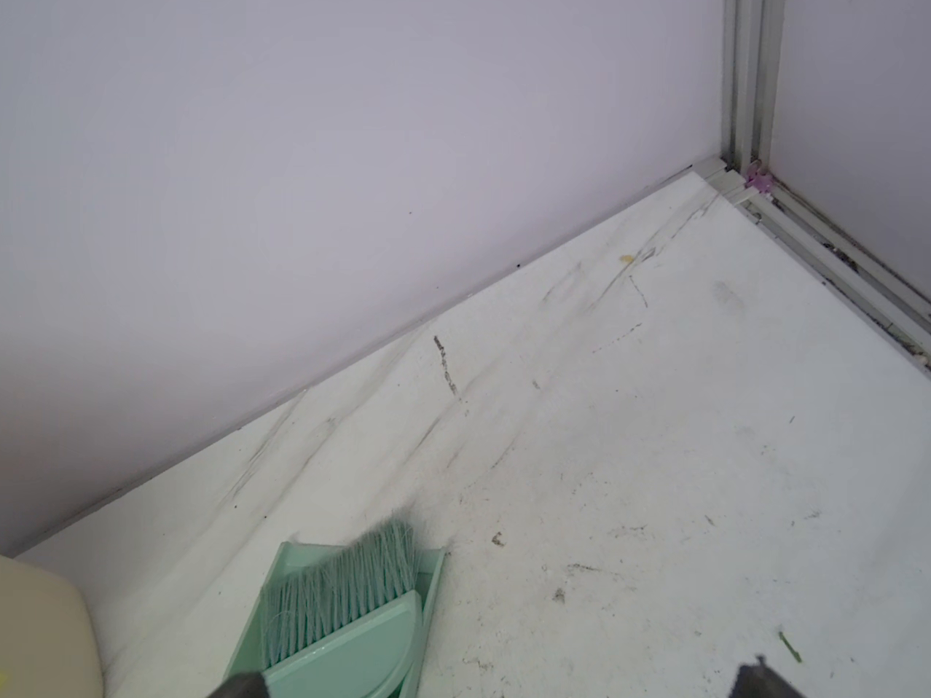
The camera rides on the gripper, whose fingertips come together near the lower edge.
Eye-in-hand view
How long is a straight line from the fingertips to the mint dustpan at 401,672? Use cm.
22cm.
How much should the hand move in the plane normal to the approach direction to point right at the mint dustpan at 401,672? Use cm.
5cm left, 17cm down.
